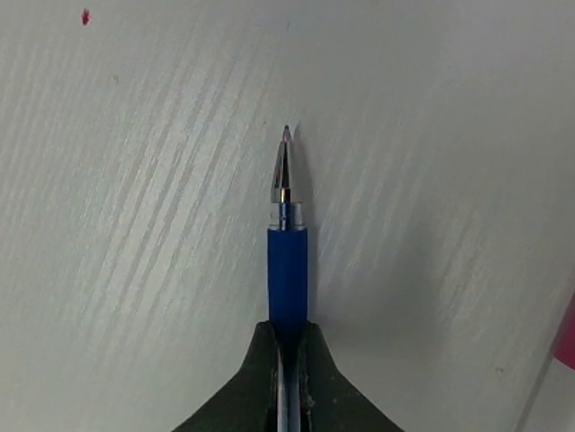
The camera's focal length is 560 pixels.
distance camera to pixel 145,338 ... 15.6 cm
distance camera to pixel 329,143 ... 14.4 cm
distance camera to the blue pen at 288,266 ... 14.0 cm
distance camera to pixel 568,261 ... 13.8 cm
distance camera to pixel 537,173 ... 13.8 cm
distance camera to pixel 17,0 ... 15.2 cm
